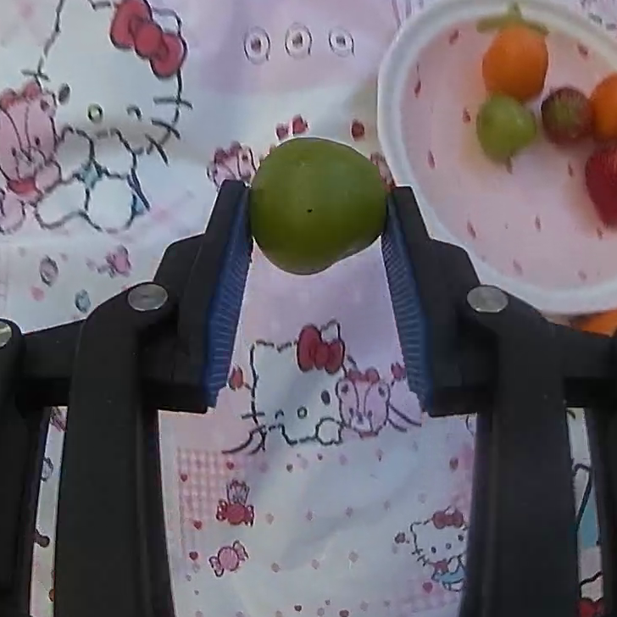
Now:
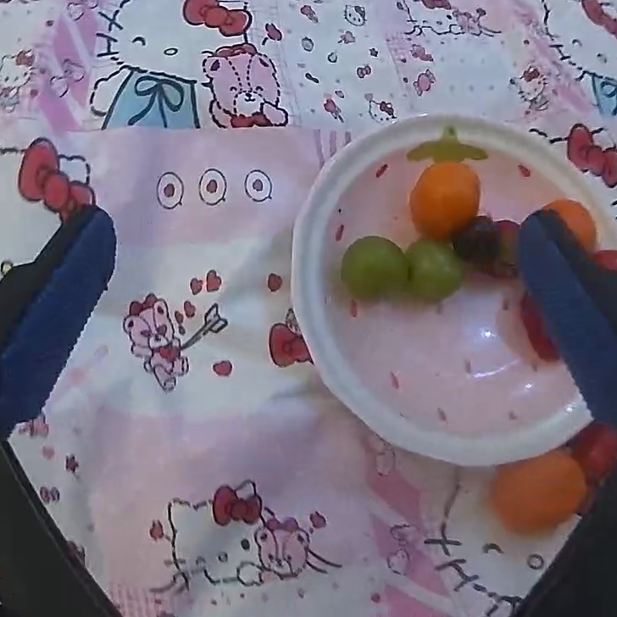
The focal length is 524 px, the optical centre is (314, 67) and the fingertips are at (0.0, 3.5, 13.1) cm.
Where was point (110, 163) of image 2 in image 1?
[200, 17]
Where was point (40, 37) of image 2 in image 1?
out of view
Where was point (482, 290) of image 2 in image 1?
[549, 157]
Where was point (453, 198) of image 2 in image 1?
[525, 56]
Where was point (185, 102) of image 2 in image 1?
out of view
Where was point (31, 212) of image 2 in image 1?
[122, 58]
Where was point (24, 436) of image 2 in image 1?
[104, 277]
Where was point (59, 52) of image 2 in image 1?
out of view
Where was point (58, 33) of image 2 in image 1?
out of view
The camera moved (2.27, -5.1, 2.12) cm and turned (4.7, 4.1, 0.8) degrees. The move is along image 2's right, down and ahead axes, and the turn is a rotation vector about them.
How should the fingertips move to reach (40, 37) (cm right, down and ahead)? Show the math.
Match in image 1: out of view, so can't triangulate
Estimated depth ≈ 26.8 cm
Right of the camera ≈ -15.6 cm
Down from the camera ≈ -1.7 cm
Offset = (right, down, depth) - fingertips = (-15.6, -1.7, 26.8) - (0.0, 3.5, 13.1) = (-15.6, -5.2, 13.7) cm
Between the fingers? no
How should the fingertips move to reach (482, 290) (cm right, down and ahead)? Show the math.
Match in image 1: (549, 157)
Lens distortion: too large to triangulate
Estimated depth ≈ 25.6 cm
Right of the camera ≈ 9.1 cm
Down from the camera ≈ 12.1 cm
Offset = (right, down, depth) - fingertips = (9.1, 12.1, 25.6) - (0.0, 3.5, 13.1) = (9.1, 8.6, 12.5) cm
Between the fingers? no
